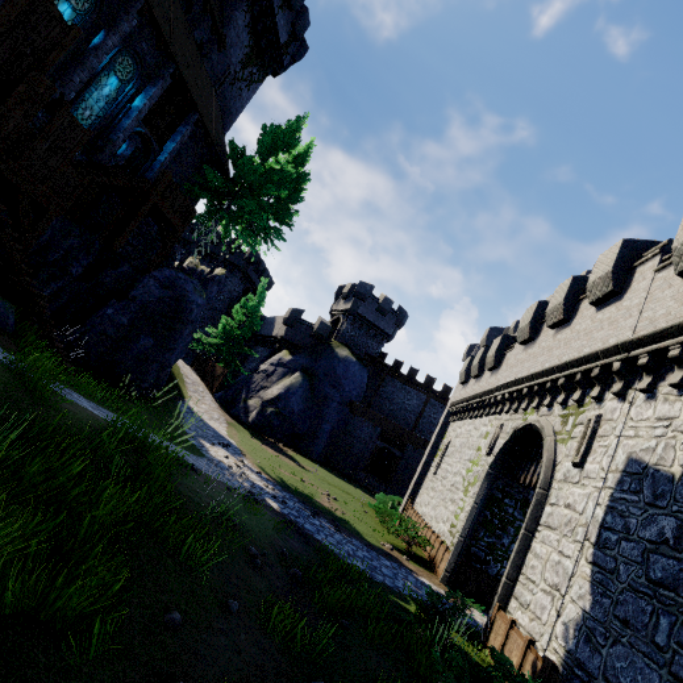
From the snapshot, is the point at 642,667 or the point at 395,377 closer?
the point at 642,667

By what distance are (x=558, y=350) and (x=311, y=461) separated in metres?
21.7

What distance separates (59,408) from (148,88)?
1808 cm

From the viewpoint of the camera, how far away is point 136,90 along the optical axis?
59.7ft

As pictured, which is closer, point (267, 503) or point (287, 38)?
point (267, 503)

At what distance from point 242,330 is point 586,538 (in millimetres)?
31929

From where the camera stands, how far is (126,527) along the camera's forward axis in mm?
4947

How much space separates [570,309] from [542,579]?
9.11 m

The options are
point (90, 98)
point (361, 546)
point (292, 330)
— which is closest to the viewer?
point (361, 546)

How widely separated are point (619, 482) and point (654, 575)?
7.60 feet

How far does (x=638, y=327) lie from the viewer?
1030cm

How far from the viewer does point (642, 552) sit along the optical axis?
7.63 m

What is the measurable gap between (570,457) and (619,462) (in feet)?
7.01

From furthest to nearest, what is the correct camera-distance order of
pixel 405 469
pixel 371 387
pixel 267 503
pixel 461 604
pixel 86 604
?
pixel 371 387
pixel 405 469
pixel 267 503
pixel 461 604
pixel 86 604

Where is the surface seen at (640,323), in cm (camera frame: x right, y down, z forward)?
(755, -46, 1033)

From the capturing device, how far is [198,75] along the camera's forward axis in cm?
2203

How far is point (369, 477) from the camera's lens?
1373 inches

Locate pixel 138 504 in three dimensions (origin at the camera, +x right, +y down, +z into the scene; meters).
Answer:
(-2.73, 2.20, 5.89)

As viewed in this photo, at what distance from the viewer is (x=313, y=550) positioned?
449 inches

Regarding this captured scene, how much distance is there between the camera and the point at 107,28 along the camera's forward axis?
1573 centimetres

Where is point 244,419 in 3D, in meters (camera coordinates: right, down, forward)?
(-7.85, 6.29, 34.85)

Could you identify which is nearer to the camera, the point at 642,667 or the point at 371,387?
the point at 642,667

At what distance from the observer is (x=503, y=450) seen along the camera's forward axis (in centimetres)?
1641
